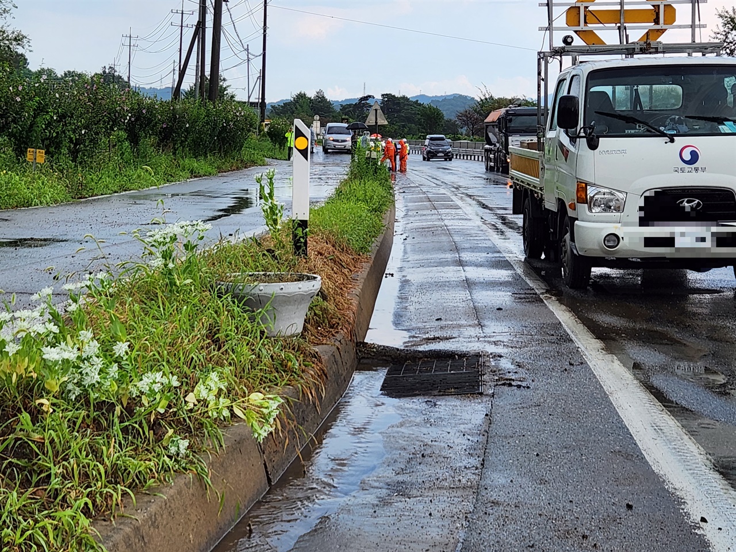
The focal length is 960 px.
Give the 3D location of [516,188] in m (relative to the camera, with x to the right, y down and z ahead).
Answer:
(2.20, -1.29, 14.17)

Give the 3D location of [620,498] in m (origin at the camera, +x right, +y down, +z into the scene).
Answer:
(1.12, 0.99, 4.24)

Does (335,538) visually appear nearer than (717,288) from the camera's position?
Yes

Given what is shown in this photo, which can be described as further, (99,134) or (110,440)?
(99,134)

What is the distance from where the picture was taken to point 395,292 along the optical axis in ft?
34.1

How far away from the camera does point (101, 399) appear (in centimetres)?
379

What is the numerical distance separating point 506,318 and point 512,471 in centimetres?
408

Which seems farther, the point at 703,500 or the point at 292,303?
the point at 292,303

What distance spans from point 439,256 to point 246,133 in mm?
28340

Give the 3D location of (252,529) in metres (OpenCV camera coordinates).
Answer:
(-0.49, 1.07, 4.02)

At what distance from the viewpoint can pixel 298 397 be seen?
5172 millimetres

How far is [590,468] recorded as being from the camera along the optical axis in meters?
4.64

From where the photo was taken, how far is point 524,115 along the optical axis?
42.2 m

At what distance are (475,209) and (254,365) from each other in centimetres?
1765

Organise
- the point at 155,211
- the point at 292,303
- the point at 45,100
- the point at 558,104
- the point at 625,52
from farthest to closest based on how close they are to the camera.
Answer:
the point at 45,100 > the point at 155,211 > the point at 625,52 > the point at 558,104 > the point at 292,303

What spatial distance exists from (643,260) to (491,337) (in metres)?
2.30

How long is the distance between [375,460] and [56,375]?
1.80m

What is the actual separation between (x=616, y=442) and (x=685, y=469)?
1.61 feet

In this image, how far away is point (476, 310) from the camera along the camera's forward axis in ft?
29.7

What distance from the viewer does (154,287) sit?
586cm

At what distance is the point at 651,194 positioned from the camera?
29.2ft

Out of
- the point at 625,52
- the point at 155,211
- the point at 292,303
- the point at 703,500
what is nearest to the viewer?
the point at 703,500

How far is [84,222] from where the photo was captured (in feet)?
48.6
